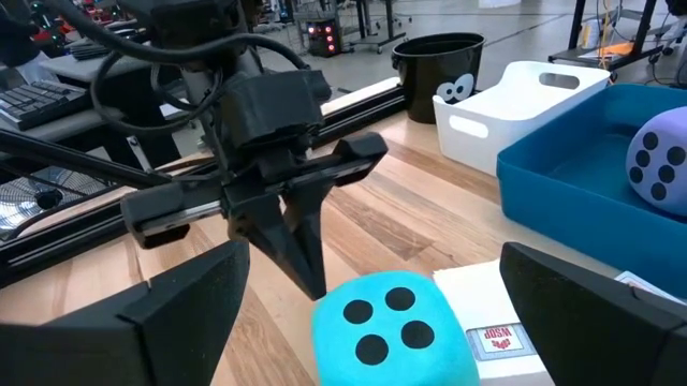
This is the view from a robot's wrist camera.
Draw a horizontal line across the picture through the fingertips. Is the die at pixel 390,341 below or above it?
The die at pixel 390,341 appears below the fingertips in the picture.
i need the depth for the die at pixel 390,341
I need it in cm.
Estimated at 18.0 cm.
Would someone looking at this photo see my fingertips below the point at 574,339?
No.
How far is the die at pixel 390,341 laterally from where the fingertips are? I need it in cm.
Close to 1.4 cm right.
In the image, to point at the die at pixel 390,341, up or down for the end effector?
Shift down.
